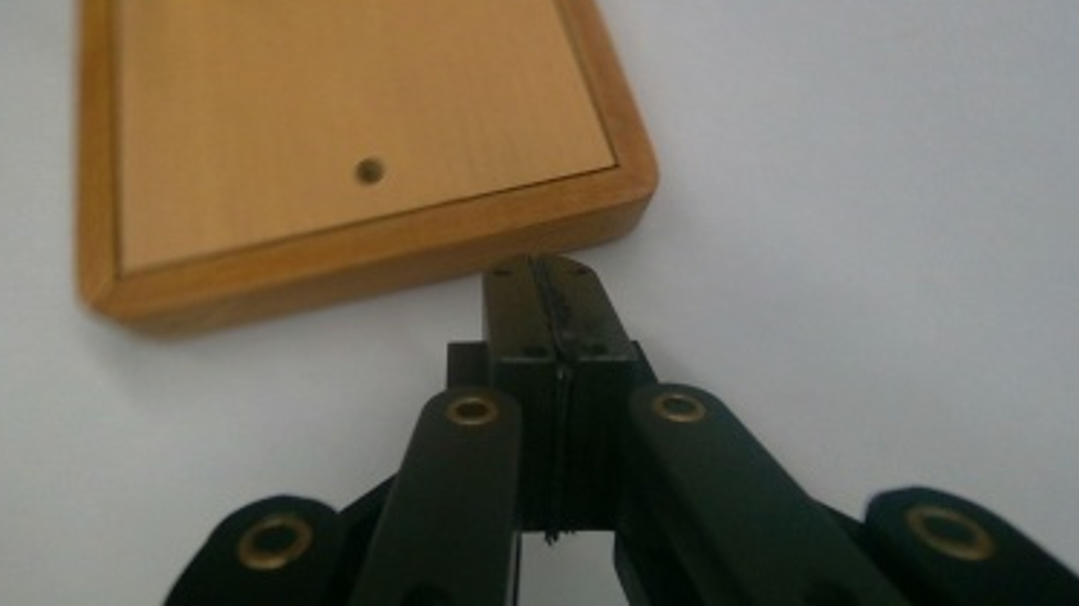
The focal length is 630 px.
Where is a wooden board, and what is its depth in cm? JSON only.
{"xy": [362, 128], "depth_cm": 14.2}
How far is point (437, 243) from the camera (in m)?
0.132
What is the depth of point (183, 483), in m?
0.131
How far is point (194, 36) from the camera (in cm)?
15.2
